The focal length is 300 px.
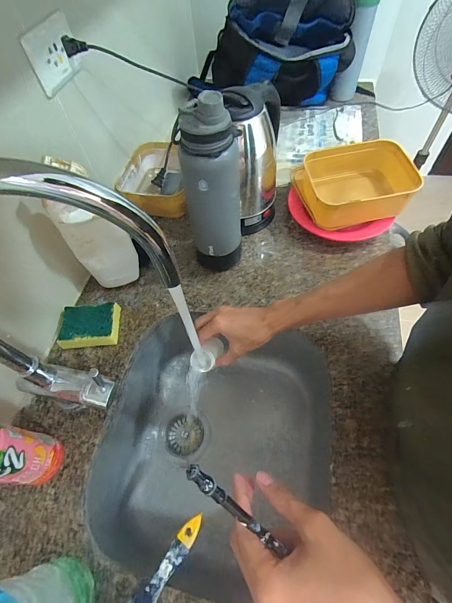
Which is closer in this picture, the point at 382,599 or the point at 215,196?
the point at 382,599

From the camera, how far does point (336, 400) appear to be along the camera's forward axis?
45.7 centimetres

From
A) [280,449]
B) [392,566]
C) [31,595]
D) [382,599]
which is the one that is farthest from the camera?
[280,449]

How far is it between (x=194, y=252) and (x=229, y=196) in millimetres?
188

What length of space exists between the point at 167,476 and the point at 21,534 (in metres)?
0.267

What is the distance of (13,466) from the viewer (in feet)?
1.119

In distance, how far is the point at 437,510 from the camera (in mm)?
267

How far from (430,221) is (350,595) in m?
2.152

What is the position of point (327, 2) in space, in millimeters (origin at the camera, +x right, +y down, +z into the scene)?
(231, -682, 678)

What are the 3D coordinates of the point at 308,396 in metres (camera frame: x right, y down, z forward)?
(0.176, 0.202, 0.630)

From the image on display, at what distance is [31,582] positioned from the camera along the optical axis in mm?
287

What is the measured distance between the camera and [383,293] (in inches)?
15.91

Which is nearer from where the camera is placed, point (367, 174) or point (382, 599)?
point (382, 599)

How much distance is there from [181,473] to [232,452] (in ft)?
0.372

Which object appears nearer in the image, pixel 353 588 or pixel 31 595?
pixel 353 588

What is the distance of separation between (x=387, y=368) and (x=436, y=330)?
17.3cm

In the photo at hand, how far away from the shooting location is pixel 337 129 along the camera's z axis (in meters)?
0.804

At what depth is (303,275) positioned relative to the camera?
1.919ft

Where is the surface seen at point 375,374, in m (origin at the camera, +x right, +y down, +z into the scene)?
(0.236, 0.115, 0.470)

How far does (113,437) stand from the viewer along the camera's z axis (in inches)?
24.43

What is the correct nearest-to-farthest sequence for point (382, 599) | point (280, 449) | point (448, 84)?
1. point (382, 599)
2. point (280, 449)
3. point (448, 84)

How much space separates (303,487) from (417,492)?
0.310 meters

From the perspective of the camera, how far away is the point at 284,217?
2.209ft
